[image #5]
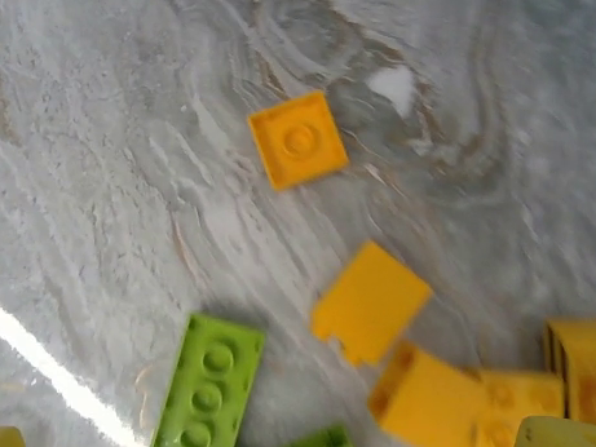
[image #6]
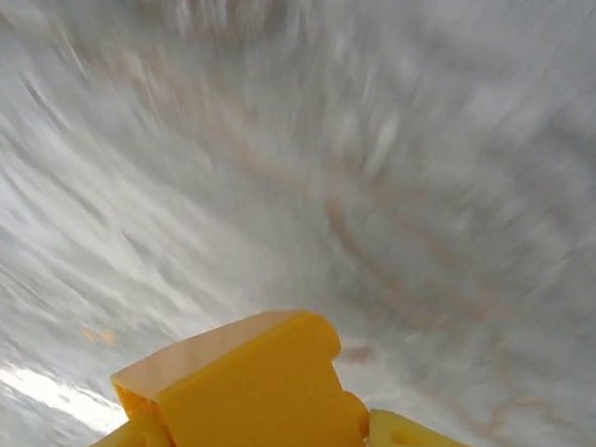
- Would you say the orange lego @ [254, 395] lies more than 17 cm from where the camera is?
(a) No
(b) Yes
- (a) No
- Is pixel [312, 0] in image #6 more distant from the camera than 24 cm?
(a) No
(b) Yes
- (a) No
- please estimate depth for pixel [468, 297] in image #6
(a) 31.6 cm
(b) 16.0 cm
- (b) 16.0 cm
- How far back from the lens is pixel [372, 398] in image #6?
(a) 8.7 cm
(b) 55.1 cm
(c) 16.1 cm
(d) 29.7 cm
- (c) 16.1 cm
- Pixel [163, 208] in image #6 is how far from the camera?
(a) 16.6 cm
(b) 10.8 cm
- (a) 16.6 cm
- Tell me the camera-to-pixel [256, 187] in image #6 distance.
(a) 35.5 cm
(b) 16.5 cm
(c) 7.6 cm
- (b) 16.5 cm
